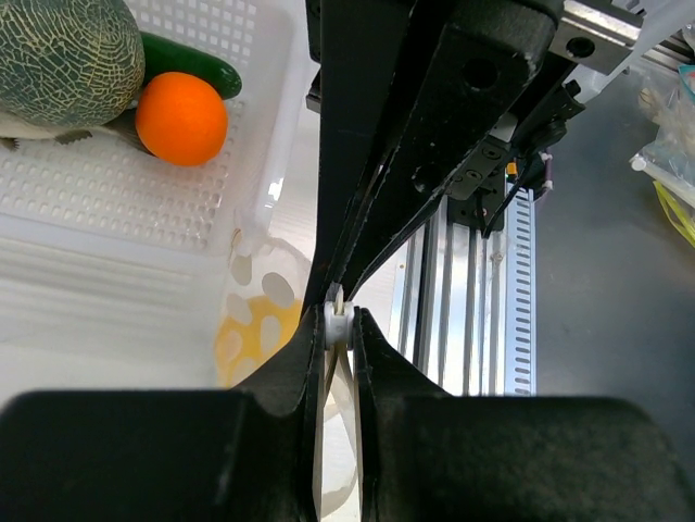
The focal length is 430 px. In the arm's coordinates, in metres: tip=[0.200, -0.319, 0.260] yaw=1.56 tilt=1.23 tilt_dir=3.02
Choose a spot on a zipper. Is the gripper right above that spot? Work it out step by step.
Zipper: at (337, 324)
Where the gripper would land: (343, 319)
Offset right in the picture ≈ -0.006 m
Offset up in the picture ≈ -0.005 m
Picture right, in the arm's axes = (cos(yaw), sin(yaw)) = (cos(1.56), sin(1.56)) = (0.011, 1.000)
Picture up, in the arm's axes = (-sin(yaw), cos(yaw)) = (-1.000, 0.011)
Move = offset right × picture right + offset up × picture up = -0.006 × (0.011, 1.000) + (-0.005) × (-1.000, 0.011) = (0.005, -0.006) m
Target = tip + move = (0.200, -0.319) + (0.005, -0.006) = (0.205, -0.325) m
Distance to move = √(0.005² + (-0.006)²) = 0.008 m
Lined up (within 0.02 m)? 0.008 < 0.02, so yes
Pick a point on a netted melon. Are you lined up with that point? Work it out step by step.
Netted melon: at (65, 54)
Where the gripper would land: (343, 319)
Offset right in the picture ≈ -0.159 m
Offset up in the picture ≈ 0.189 m
Picture right, in the arm's axes = (cos(yaw), sin(yaw)) = (cos(1.56), sin(1.56)) = (0.011, 1.000)
Picture up, in the arm's axes = (-sin(yaw), cos(yaw)) = (-1.000, 0.011)
Move = offset right × picture right + offset up × picture up = -0.159 × (0.011, 1.000) + 0.189 × (-1.000, 0.011) = (-0.191, -0.157) m
Target = tip + move = (0.200, -0.319) + (-0.191, -0.157) = (0.009, -0.476) m
Distance to move = √((-0.191)² + (-0.157)²) = 0.247 m
Lined up (within 0.02 m)? 0.247 ≥ 0.02, so no
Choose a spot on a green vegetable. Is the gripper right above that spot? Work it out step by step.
Green vegetable: at (201, 67)
Where the gripper would land: (343, 319)
Offset right in the picture ≈ -0.084 m
Offset up in the picture ≈ 0.259 m
Picture right, in the arm's axes = (cos(yaw), sin(yaw)) = (cos(1.56), sin(1.56)) = (0.011, 1.000)
Picture up, in the arm's axes = (-sin(yaw), cos(yaw)) = (-1.000, 0.011)
Move = offset right × picture right + offset up × picture up = -0.084 × (0.011, 1.000) + 0.259 × (-1.000, 0.011) = (-0.260, -0.081) m
Target = tip + move = (0.200, -0.319) + (-0.260, -0.081) = (-0.060, -0.400) m
Distance to move = √((-0.260)² + (-0.081)²) = 0.272 m
Lined up (within 0.02 m)? 0.272 ≥ 0.02, so no
